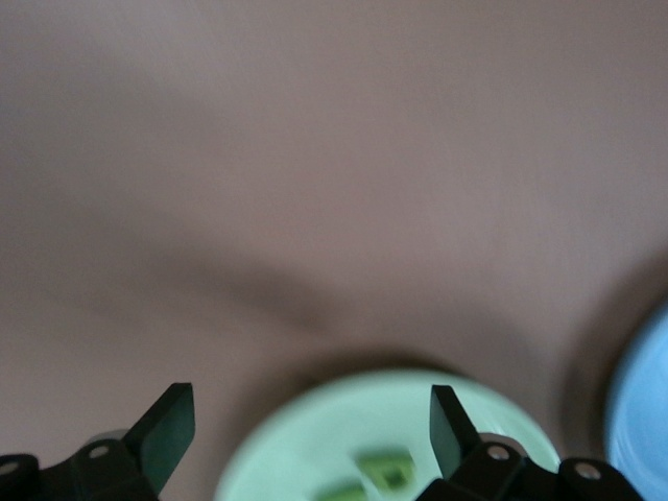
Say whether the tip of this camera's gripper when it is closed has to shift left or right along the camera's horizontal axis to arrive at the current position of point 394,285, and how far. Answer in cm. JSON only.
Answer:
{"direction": "right", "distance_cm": 4.1}

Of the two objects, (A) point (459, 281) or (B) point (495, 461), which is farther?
(A) point (459, 281)

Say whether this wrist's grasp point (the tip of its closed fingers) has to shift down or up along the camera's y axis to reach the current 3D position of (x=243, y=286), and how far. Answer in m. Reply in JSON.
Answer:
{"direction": "up", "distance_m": 0.045}

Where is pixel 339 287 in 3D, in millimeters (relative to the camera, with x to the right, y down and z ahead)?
(1, 17, 217)

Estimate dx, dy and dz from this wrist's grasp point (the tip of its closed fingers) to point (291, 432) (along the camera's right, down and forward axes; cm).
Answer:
(-1.5, 3.5, 5.7)

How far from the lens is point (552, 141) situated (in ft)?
0.676

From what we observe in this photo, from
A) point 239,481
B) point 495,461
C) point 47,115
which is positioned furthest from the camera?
point 239,481

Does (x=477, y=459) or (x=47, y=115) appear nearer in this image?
(x=477, y=459)

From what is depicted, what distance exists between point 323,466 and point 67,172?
0.207 metres

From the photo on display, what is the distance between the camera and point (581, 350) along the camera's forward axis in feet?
0.765

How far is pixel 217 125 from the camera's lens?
0.197 meters

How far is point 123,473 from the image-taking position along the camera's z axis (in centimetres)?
9.3

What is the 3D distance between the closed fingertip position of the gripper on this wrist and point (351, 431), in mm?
75

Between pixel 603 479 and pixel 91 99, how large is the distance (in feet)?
0.787

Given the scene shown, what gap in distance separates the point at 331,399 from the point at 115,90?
0.190 metres

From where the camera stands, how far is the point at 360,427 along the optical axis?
226 millimetres

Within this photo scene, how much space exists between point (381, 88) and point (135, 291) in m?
0.164

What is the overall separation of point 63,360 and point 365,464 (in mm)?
177

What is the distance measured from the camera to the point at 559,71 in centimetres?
19.9

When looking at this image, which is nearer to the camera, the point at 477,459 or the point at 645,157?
the point at 477,459

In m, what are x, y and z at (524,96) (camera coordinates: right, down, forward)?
(0.093, -0.079, 0.200)

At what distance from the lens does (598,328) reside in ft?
0.756

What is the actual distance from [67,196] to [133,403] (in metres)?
0.118

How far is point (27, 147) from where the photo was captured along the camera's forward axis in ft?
0.637

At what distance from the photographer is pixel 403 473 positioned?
0.736 feet

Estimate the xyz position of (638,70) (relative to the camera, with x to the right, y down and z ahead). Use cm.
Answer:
(15.0, -9.2, 20.0)

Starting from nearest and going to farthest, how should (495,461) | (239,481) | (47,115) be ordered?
(495,461) → (47,115) → (239,481)
